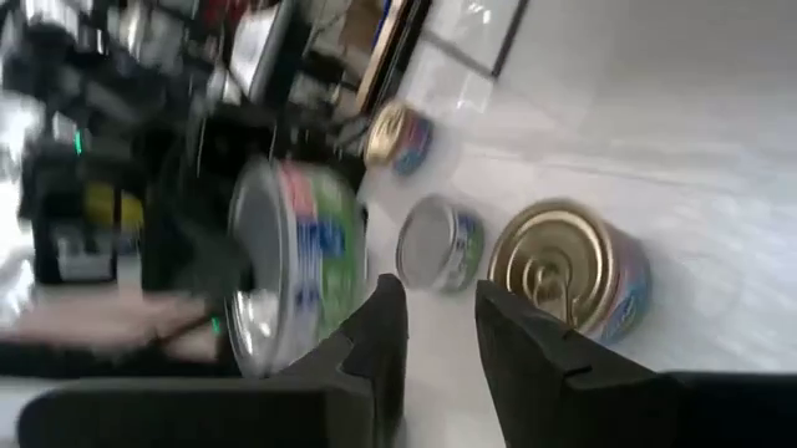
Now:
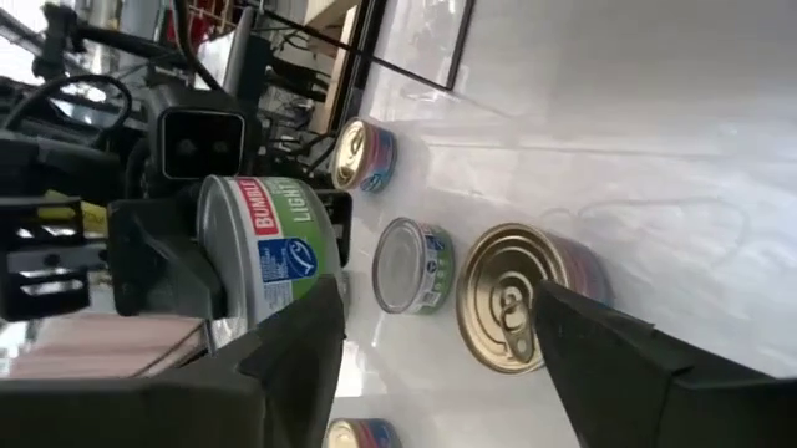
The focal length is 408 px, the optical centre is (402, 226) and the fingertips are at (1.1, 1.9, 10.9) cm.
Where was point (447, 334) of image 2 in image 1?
[468, 313]
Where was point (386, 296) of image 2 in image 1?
[410, 271]
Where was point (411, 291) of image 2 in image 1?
[437, 267]
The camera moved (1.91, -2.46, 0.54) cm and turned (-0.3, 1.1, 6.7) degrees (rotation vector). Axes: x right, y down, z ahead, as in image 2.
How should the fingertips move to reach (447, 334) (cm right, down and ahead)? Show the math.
Match in image 1: (468, 313)
Lens distortion: small
Corrected for the turn = (468, 313) rotated by (0.3, -1.1, -6.7) degrees = (469, 303)
Disparity in y = 303 - 334 = -31 px
Pixels from centre = 303 - 226 = 77 px
Depth = (focal length * move down - pixels from centre * move ahead) / disparity = (408 * (-2.46) - 77 * 0.54) / (-31) = (-1003.68 - 41.58) / (-31) = -1045.26 / (-31) = 33.7 cm
Right of the camera = (x - centre x) * depth / focal length = (447 - 402) * 33.7 / 408 = 3.7 cm
Down from the camera = (y - centre y) * depth / focal length = (334 - 226) * 33.7 / 408 = 8.9 cm
Offset = (right, down, depth) - fingertips = (3.7, 8.9, 33.7) - (1.1, 1.9, 10.9) = (2.6, 7.0, 22.8) cm
Between the fingers? no
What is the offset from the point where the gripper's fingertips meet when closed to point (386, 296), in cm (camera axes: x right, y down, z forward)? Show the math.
Match in image 1: (410, 271)
Lens distortion: small
Corrected for the turn = (410, 271) rotated by (0.3, -1.1, -6.7) degrees = (407, 268)
Disparity in y = 268 - 296 = -28 px
Pixels from centre = 268 - 226 = 42 px
Depth = (focal length * move down - pixels from centre * move ahead) / disparity = (408 * (-2.46) - 42 * 0.54) / (-28) = (-1003.68 - 22.68) / (-28) = -1026.36 / (-28) = 36.7 cm
Right of the camera = (x - centre x) * depth / focal length = (386 - 402) * 36.7 / 408 = -1.4 cm
Down from the camera = (y - centre y) * depth / focal length = (296 - 226) * 36.7 / 408 = 6.3 cm
Offset = (right, down, depth) - fingertips = (-1.4, 6.3, 36.7) - (1.1, 1.9, 10.9) = (-2.5, 4.4, 25.8) cm
Between the fingers? no
